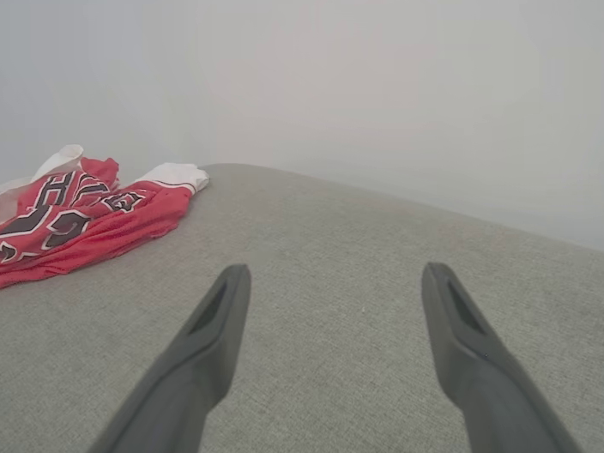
Is the camera closer to pixel column 5, row 371 than to pixel column 499, row 101?
A) No B) Yes
B) Yes
How far does pixel column 285, row 75 lie from the point of view of this shot?
A) 0.399m B) 0.144m C) 0.239m D) 0.664m
D) 0.664m
Find the distance between pixel column 429, row 199 and the camera.
A) 0.854m B) 0.590m C) 0.408m D) 0.282m
B) 0.590m
nearer the camera? pixel column 389, row 440 or pixel column 90, row 167
A) pixel column 90, row 167 B) pixel column 389, row 440
B) pixel column 389, row 440
